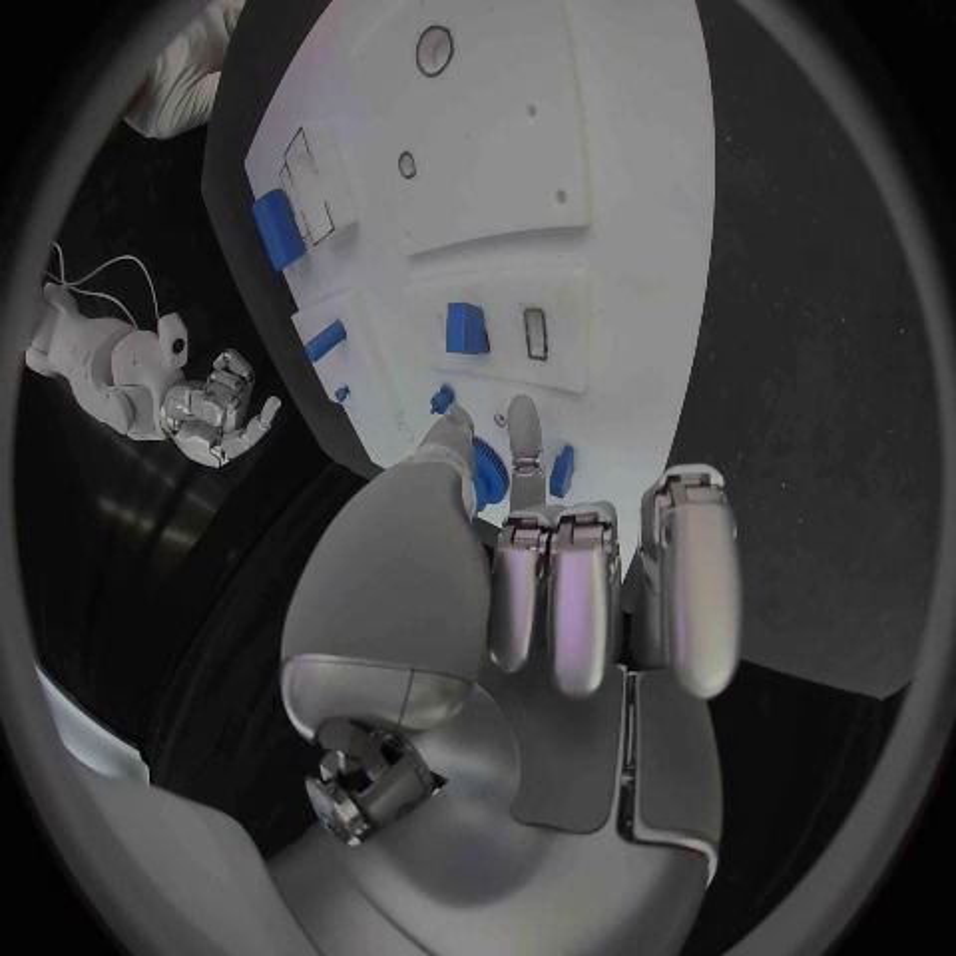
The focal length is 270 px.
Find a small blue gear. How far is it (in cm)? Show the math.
Pixel: (492, 482)
Opposite edges: (491, 447), (491, 502)
Apparent size = 502 − 447 = 55 px
Physical size ≈ 4.6 cm
Distance = focal length × physical size / apparent size = 270 × 4.6 / 55 = 22.6 cm
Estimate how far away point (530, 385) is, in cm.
16.0
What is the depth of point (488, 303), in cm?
13.5
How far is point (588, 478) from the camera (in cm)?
17.8
